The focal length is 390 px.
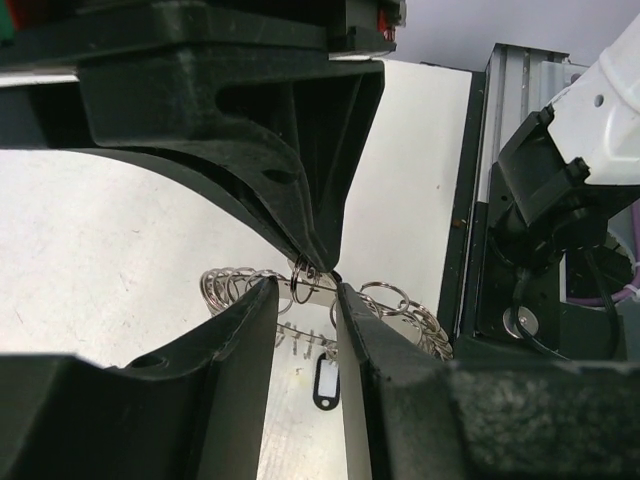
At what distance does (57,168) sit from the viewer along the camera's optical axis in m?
0.45

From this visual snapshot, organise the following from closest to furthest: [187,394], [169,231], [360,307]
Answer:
[187,394]
[360,307]
[169,231]

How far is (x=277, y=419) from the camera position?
319 millimetres

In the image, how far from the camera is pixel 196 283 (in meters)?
0.38

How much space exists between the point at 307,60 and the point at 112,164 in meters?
0.45

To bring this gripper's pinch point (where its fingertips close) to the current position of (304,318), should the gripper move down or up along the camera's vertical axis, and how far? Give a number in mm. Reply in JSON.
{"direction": "down", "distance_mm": 50}

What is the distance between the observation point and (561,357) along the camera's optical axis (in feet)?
1.03

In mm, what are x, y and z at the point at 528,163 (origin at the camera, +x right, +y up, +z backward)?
(147, 57, -272)

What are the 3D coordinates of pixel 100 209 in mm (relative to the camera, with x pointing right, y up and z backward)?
(-236, 38, -424)

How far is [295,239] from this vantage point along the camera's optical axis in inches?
5.28

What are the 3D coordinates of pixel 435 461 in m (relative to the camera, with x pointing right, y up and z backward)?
(0.009, -0.018, -0.031)

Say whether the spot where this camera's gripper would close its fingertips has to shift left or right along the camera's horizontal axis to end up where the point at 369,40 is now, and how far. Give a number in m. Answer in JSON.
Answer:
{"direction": "right", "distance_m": 0.018}

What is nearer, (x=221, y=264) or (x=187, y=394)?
(x=187, y=394)

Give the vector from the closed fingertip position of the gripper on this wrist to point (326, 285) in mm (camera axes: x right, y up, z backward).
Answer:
(9, -1, -25)

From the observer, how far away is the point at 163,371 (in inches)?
2.61

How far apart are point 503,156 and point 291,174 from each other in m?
0.25

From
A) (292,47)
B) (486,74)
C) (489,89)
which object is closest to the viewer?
(292,47)

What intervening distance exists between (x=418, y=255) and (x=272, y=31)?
0.34 metres

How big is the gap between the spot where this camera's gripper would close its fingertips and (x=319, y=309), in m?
0.22

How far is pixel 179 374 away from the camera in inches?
2.40

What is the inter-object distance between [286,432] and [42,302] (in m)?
0.27

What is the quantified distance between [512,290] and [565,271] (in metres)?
0.07

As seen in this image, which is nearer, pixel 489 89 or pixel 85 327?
pixel 85 327

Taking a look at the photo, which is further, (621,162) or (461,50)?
(461,50)

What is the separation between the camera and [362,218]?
0.41 meters

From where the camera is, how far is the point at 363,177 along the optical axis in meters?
0.43

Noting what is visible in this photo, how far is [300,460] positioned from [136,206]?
303mm
